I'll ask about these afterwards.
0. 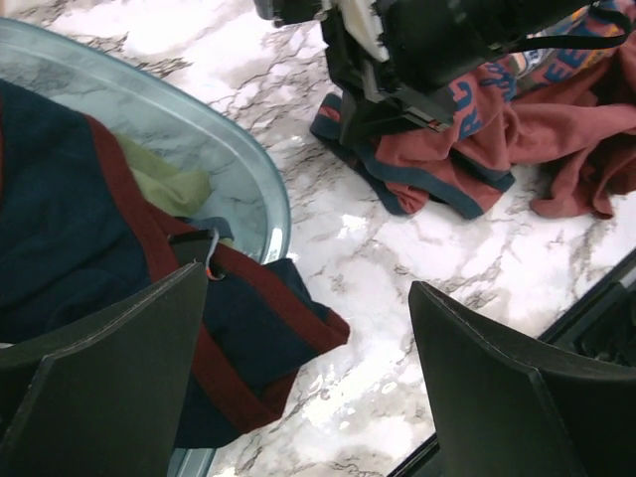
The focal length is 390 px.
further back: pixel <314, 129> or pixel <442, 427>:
Pixel <314, 129>.
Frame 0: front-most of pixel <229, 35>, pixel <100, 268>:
Pixel <100, 268>.
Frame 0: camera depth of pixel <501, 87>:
29.8 cm.
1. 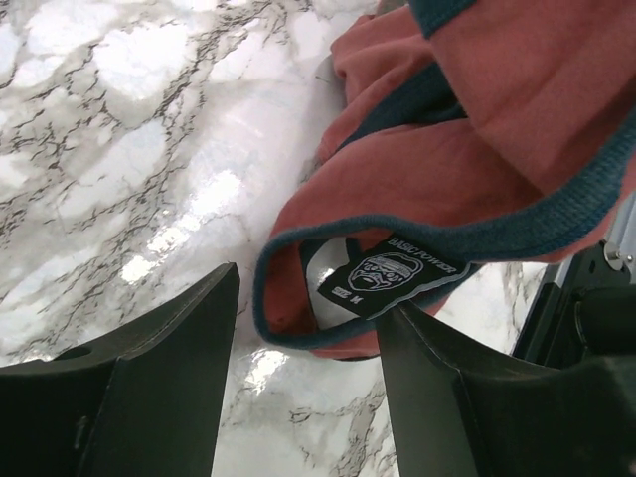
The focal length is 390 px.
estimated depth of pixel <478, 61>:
10.8 cm.
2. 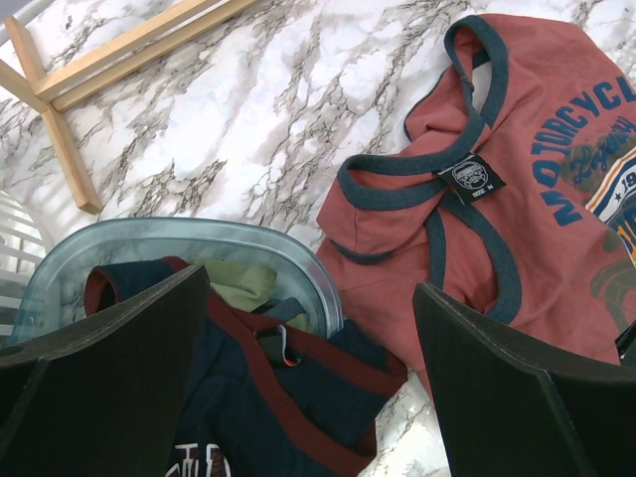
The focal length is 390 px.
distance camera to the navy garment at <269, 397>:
26.7 cm.
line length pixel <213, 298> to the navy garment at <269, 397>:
9.6 cm.
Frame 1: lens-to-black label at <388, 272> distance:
12.8 cm.
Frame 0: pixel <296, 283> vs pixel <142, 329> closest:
Pixel <142, 329>.
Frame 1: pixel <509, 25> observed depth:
10.2 cm.
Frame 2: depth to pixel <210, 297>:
31.8 cm.
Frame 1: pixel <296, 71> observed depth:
28.3 cm.
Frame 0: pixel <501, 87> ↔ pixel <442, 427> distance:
27.5 cm.
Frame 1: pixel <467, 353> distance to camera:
7.9 cm.
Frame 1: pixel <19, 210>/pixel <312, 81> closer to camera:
Pixel <19, 210>.
